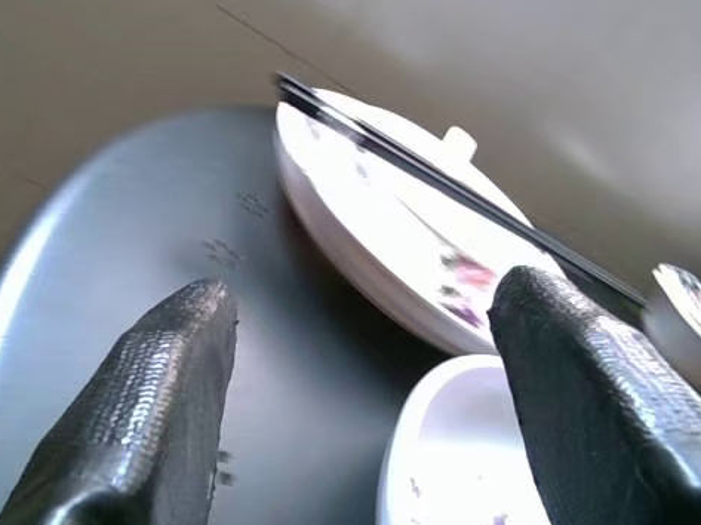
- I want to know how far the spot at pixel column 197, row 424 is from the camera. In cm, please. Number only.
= 7.3
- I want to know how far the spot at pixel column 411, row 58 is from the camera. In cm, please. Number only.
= 51.9
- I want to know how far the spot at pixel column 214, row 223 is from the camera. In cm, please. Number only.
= 27.8
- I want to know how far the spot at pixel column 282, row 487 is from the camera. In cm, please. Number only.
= 18.8
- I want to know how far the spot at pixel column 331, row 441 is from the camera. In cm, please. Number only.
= 21.7
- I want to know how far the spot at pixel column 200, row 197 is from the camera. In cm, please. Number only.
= 28.6
